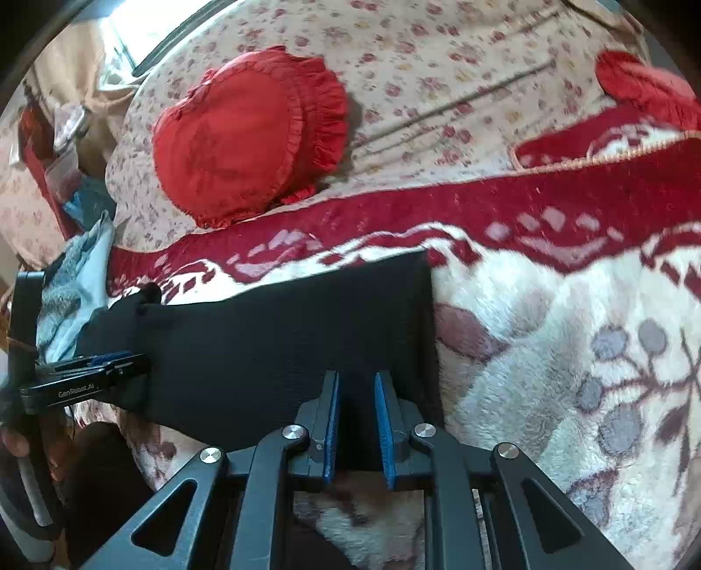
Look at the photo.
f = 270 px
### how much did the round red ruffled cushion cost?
i can't tell its price from a photo.

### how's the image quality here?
a bit soft and grainy

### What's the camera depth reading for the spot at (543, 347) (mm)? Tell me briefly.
I'd say 119 millimetres.

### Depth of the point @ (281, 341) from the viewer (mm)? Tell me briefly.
Roughly 154 millimetres.

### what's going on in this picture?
two grippers are at a piece of black cloth on a fuzzy red and white patterned blanket, with red ruffled cushions and floral fabric behind it.

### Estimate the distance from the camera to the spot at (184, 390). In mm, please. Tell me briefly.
Roughly 165 millimetres.

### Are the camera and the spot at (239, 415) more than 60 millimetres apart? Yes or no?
yes

